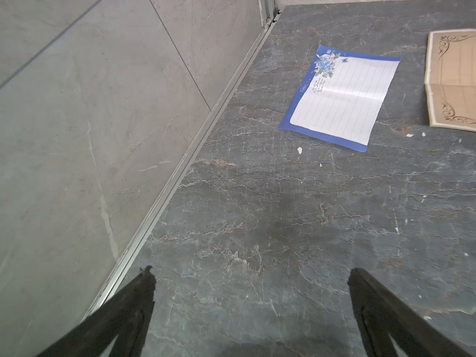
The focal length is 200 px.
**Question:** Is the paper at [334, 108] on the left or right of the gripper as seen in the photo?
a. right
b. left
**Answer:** a

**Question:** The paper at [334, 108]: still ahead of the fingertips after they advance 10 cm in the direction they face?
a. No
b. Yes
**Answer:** b

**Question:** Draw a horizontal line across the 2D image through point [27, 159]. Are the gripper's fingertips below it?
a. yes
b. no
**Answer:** a

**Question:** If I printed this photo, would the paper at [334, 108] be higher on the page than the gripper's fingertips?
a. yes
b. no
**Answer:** a

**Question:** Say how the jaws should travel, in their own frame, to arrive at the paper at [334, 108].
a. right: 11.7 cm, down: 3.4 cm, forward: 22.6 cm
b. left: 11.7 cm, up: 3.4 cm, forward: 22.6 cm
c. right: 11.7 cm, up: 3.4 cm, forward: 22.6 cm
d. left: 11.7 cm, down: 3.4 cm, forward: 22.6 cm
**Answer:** c

